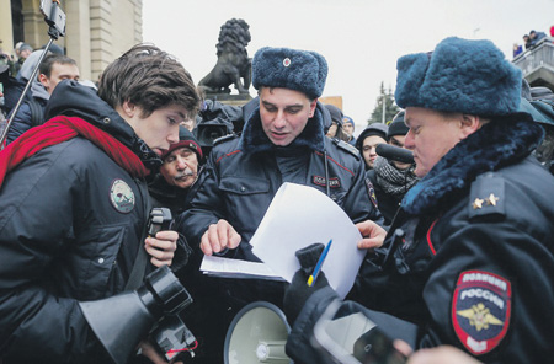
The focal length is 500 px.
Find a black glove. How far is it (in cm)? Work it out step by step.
Position in the image: (301, 282)
Edges: (288, 322), (318, 242)
Span in pixels = √((318 − 288)² + (322 − 242)²) = 85 px
Real span ≈ 17.6 cm
Distance = focal length × real span ÷ span in pixels = 500 × 17.6 ÷ 85 = 103.5 cm
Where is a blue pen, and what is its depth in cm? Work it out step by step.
Position in the image: (319, 265)
Edges: (309, 285), (331, 239)
Span in pixels = √((331 − 309)² + (285 − 239)²) = 51 px
Real span ≈ 10.6 cm
Distance = focal length × real span ÷ span in pixels = 500 × 10.6 ÷ 51 = 103.9 cm
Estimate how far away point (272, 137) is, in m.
1.479
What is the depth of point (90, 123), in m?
1.139
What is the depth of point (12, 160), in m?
1.005
